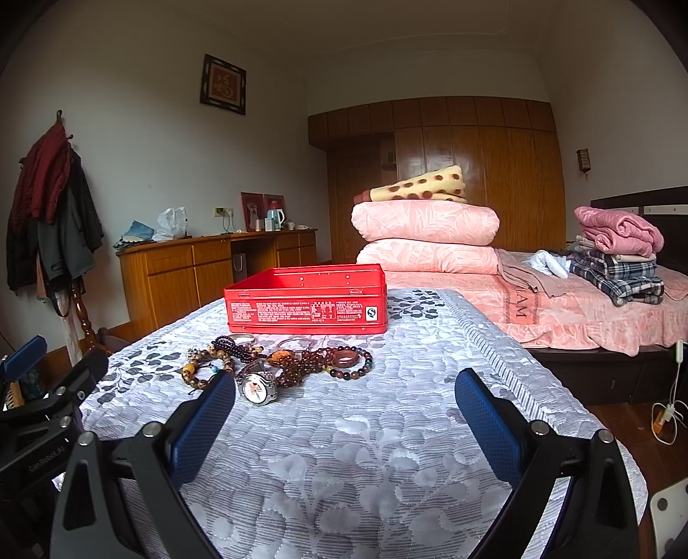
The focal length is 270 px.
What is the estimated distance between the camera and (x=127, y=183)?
4.915 feet

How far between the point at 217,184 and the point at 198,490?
278.7 centimetres

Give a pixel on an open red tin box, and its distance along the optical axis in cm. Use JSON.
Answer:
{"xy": [307, 302], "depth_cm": 37.8}

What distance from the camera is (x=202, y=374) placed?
26.5 cm

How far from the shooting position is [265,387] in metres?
0.217

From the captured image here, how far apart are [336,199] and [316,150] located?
2.946 ft

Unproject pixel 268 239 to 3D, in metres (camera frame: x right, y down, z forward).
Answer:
(-0.735, -0.394, 2.580)

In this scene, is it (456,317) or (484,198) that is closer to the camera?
(456,317)

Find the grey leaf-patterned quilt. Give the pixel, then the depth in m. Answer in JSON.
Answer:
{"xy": [366, 457], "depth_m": 0.149}

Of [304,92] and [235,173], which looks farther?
[304,92]

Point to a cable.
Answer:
[668, 413]

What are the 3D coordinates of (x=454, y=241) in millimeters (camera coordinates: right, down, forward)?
(468, -164, 1087)

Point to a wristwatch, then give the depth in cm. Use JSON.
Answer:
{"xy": [257, 388], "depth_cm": 21.7}

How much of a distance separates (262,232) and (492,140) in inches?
122.12

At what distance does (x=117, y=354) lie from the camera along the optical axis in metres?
0.294

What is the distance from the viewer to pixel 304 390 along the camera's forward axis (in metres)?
0.244

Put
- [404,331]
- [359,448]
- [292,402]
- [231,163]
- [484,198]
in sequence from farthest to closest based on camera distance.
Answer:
[484,198], [231,163], [404,331], [292,402], [359,448]

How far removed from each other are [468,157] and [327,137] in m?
2.096

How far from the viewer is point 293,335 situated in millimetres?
388

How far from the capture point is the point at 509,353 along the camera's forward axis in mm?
272

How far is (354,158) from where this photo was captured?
4.195m
